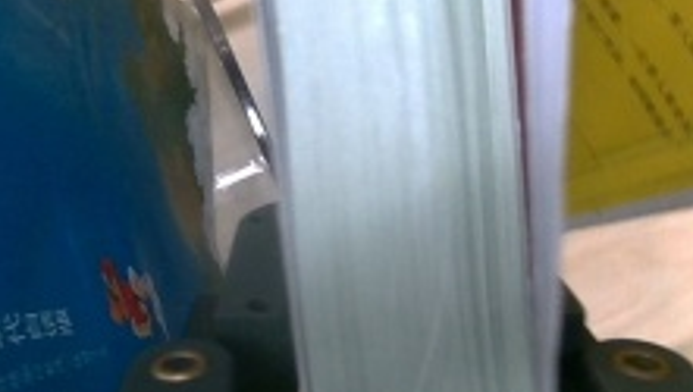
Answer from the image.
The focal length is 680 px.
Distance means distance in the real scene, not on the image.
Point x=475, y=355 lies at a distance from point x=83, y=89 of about 12.8 cm.
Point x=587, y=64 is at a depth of 14.2 cm.
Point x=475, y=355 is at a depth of 6.7 cm.
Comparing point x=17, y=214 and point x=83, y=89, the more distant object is point x=83, y=89.
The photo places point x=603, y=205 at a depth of 16.3 cm.
